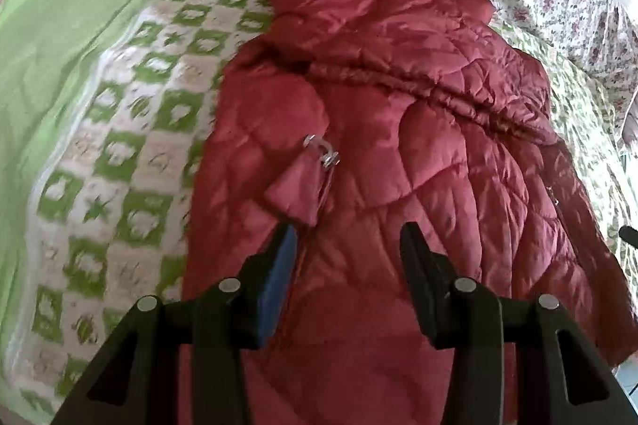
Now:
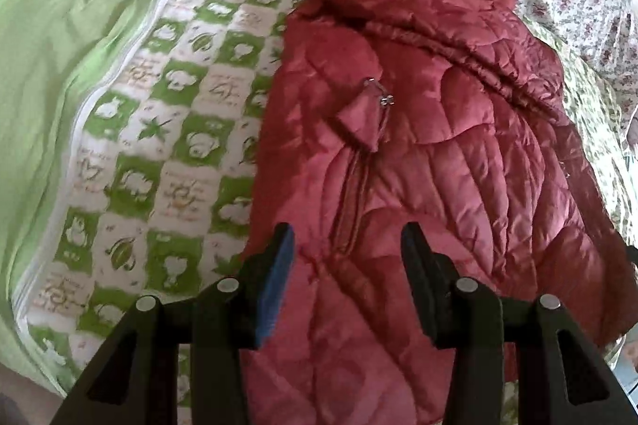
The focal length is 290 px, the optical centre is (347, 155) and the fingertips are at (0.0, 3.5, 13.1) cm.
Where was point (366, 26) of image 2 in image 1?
[310, 69]
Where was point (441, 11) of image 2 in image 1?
[399, 39]
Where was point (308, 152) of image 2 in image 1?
[233, 241]
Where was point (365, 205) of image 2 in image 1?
[300, 289]
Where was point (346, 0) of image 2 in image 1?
[283, 44]
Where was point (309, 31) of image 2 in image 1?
[245, 85]
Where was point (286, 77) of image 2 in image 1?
[213, 149]
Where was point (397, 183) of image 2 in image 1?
[341, 257]
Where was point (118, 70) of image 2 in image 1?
[64, 144]
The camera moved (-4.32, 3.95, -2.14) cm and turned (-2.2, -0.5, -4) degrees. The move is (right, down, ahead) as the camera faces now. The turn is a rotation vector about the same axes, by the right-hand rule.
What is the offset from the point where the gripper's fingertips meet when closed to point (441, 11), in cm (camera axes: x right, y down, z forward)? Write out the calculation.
In image 1: (399, 39)
Lens distortion: too large to triangulate
Estimated depth ≈ 27.6 cm
Right of the camera ≈ 10.2 cm
Down from the camera ≈ -15.7 cm
Offset = (right, down, depth) − fingertips = (10.2, -15.7, 27.6) − (0.0, 3.5, 13.1) = (10.2, -19.2, 14.5) cm
If I closed now, would that point be between the fingertips? no
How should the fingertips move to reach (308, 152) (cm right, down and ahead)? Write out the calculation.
In image 1: (233, 241)
Lens distortion: too large to triangulate
Estimated depth ≈ 17.8 cm
Right of the camera = (x − centre x) × depth ÷ focal length = (308 − 347) × 17.8 ÷ 290 = -2.4 cm
Down from the camera = (y − centre y) × depth ÷ focal length = (152 − 155) × 17.8 ÷ 290 = -0.2 cm
Offset = (right, down, depth) − fingertips = (-2.4, -0.2, 17.8) − (0.0, 3.5, 13.1) = (-2.4, -3.7, 4.7) cm
If I closed now, would that point be between the fingertips? no
